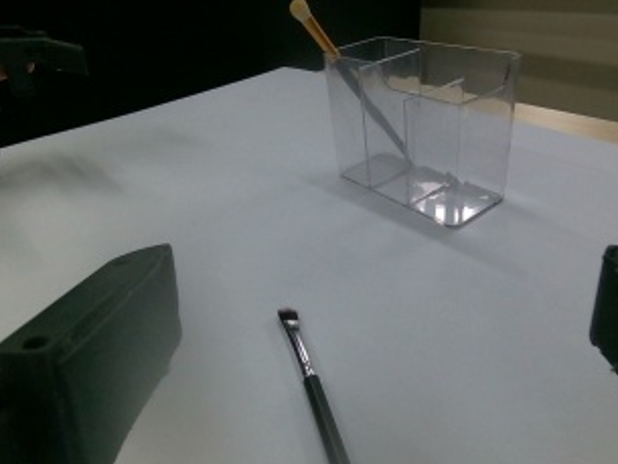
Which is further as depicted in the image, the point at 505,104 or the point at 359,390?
the point at 505,104

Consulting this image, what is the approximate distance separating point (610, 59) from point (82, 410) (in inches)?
62.79

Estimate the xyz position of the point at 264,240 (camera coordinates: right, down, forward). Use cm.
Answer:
(-3.0, 0.6, 30.8)

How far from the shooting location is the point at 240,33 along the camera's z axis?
1121mm

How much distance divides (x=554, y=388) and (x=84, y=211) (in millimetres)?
369

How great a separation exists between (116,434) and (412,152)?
0.830ft

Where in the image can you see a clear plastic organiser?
(428,128)

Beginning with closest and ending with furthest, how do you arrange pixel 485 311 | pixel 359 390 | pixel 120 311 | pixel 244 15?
pixel 120 311 < pixel 359 390 < pixel 485 311 < pixel 244 15

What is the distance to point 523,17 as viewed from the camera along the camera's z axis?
138.2cm

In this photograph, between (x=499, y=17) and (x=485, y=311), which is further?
(x=499, y=17)

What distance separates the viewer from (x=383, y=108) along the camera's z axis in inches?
11.29

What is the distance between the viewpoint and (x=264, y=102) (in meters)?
0.580

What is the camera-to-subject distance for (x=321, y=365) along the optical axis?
0.690ft

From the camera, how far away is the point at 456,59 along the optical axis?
0.289 meters

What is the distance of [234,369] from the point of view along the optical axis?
0.711ft

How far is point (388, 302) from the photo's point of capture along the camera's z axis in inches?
9.39

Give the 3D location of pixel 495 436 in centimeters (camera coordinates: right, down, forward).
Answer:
(7.3, 8.0, 16.6)

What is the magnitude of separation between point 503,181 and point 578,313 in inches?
4.45

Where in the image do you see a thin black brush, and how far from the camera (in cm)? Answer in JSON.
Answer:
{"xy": [313, 385], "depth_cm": 19.6}
